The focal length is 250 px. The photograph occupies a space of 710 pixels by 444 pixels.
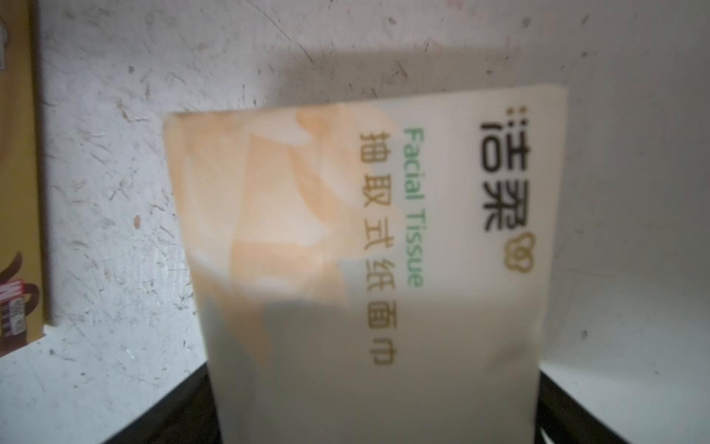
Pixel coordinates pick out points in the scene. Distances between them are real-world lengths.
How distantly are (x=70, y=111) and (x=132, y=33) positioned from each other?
0.149ft

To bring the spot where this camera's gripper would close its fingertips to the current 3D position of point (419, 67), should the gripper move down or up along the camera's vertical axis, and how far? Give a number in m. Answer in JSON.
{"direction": "up", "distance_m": 0.107}

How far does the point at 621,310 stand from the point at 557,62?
105 millimetres

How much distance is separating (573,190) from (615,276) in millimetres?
42

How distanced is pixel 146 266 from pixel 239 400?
0.320ft

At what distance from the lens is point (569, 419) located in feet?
0.193

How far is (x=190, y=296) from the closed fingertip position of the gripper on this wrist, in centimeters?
9.1

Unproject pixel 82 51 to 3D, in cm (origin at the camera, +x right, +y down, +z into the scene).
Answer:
(-12.0, -6.7, 10.7)

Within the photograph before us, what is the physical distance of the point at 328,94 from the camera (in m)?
0.103

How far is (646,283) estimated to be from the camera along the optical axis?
10.9 centimetres

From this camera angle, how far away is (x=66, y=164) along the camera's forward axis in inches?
4.58

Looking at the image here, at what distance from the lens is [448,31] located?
0.097m

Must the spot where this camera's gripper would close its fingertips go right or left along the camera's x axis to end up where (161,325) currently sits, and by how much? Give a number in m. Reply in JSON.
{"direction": "left", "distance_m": 0.103}

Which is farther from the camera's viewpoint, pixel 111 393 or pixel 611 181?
pixel 111 393

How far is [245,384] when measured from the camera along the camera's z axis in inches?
2.48

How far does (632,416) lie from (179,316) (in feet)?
0.748

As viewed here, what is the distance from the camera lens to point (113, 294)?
0.127 meters

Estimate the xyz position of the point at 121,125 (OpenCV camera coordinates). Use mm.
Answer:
(-107, -39, 111)

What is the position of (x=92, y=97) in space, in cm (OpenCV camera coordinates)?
(-11.9, -4.9, 11.0)

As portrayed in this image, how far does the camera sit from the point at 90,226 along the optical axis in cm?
12.1

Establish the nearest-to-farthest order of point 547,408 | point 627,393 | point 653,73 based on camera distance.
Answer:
point 547,408 → point 653,73 → point 627,393

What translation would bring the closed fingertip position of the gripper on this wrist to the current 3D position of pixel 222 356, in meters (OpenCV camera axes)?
(-0.035, -0.018, -0.033)

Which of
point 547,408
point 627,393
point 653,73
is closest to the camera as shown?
point 547,408

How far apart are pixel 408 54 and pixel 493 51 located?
0.033 m

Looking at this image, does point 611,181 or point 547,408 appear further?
point 611,181

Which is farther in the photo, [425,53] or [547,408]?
[425,53]

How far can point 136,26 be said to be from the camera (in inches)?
4.09
